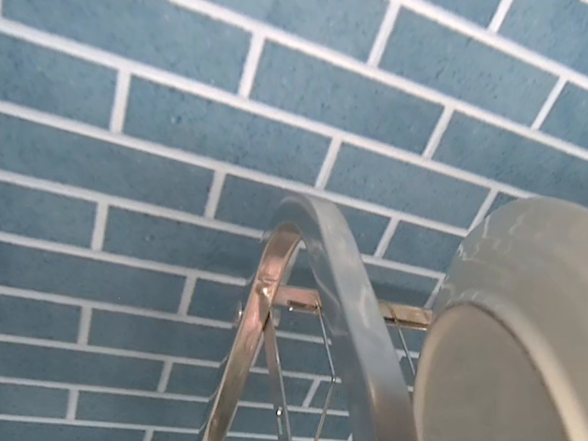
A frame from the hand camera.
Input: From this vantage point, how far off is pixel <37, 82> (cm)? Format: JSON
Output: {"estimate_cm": 32.0}
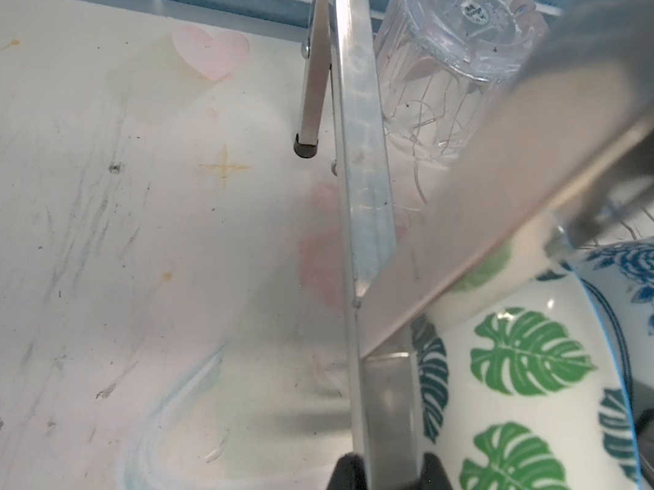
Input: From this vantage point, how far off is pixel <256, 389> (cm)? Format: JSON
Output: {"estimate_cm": 22.9}
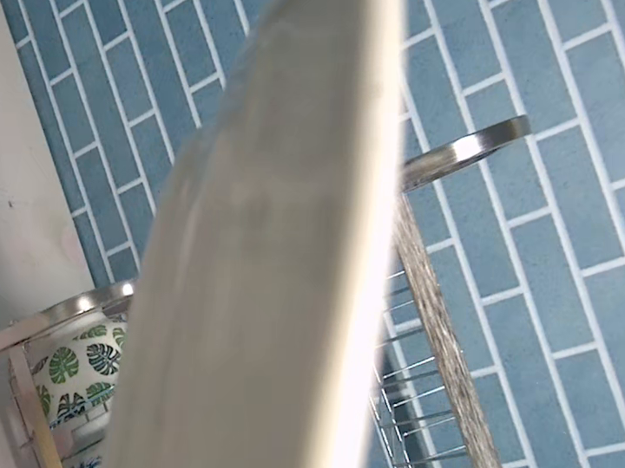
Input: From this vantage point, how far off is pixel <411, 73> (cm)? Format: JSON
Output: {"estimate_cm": 67.7}
